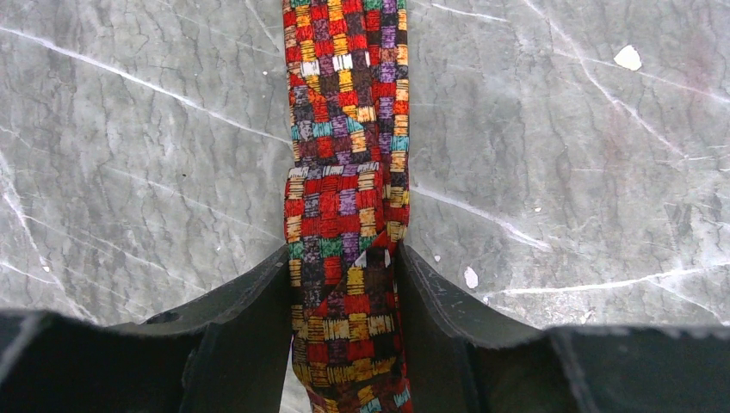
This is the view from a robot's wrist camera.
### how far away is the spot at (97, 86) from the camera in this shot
17.3 centimetres

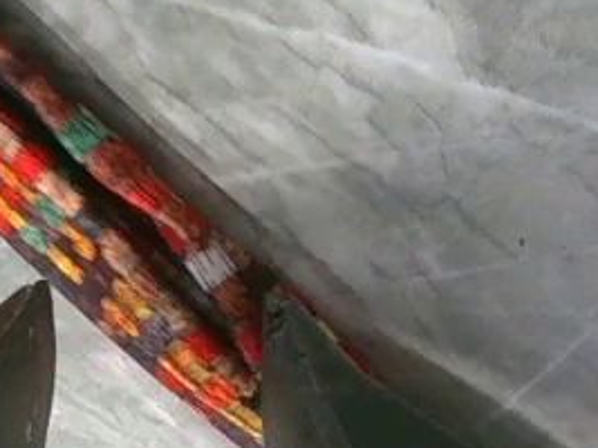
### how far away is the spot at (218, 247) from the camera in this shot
16.1 centimetres

